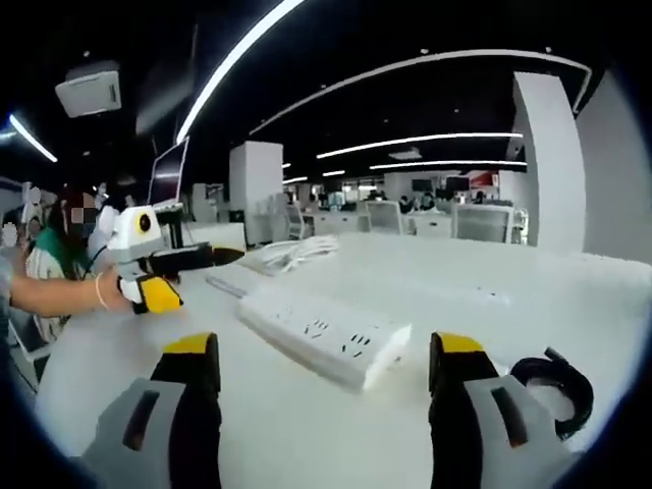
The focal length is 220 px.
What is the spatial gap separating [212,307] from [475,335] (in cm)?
37.7

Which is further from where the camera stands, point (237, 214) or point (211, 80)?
point (237, 214)

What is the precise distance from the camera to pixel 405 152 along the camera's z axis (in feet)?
16.19

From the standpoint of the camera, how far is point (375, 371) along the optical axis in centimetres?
15.8

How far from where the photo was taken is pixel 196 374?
0.07 metres

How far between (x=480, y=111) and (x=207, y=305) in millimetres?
4814

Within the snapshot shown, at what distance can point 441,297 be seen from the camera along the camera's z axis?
0.30 meters

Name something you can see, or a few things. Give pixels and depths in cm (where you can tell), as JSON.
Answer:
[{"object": "strip", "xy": [326, 336], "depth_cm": 18.9}, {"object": "black cable", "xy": [555, 382]}]

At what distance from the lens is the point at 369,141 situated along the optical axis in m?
4.94

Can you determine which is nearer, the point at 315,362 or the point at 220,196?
the point at 315,362

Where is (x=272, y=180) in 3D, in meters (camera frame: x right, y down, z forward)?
(-1.244, -1.476, 4.818)

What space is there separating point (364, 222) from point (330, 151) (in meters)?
3.31

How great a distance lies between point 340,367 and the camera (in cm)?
15.5

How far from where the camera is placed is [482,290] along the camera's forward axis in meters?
0.30

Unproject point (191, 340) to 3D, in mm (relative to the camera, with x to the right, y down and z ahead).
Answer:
(-72, 52, 91)

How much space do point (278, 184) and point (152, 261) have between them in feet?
16.27

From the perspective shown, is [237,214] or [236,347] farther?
[237,214]

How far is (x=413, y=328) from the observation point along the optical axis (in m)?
0.23
